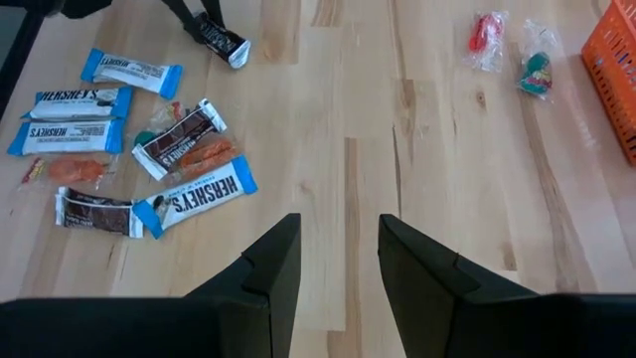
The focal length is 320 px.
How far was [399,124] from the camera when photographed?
0.953 ft

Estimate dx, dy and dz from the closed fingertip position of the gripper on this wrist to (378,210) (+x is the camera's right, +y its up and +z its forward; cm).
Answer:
(3.9, -0.8, 15.4)

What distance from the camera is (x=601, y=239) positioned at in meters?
0.252

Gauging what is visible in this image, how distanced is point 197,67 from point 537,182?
32.5cm

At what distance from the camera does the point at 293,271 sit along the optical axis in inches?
3.35

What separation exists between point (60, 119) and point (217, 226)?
17.7 centimetres

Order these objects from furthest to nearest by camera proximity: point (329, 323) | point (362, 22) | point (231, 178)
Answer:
point (362, 22) > point (231, 178) > point (329, 323)

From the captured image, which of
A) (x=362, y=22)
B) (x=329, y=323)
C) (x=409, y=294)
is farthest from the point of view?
(x=362, y=22)

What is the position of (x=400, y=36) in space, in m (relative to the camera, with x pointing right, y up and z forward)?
(0.085, 0.143, 0.327)

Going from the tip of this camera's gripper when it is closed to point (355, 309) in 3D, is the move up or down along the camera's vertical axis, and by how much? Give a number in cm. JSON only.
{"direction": "down", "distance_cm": 7.8}

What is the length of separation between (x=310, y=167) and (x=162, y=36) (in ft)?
0.693

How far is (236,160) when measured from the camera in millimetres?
272

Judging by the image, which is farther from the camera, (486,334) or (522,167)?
(522,167)

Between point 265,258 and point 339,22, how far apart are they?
318 millimetres

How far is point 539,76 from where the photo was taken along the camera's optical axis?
0.957ft

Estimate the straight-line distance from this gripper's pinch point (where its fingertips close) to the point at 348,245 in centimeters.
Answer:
14.9

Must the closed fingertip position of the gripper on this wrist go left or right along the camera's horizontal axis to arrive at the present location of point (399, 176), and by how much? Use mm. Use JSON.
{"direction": "right", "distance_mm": 59}

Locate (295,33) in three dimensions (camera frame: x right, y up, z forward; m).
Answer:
(-0.022, 0.147, 0.330)

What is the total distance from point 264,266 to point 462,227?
0.227 meters

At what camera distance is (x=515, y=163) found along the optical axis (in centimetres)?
27.6

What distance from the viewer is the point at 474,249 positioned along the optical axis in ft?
0.824

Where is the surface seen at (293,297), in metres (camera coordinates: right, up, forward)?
(-0.006, -0.032, 0.088)

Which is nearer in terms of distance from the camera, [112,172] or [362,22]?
[112,172]

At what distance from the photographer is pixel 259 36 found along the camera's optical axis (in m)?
0.329

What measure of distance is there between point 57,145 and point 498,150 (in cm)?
38.1

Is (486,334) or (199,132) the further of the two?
(199,132)

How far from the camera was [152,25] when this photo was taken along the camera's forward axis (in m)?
0.335
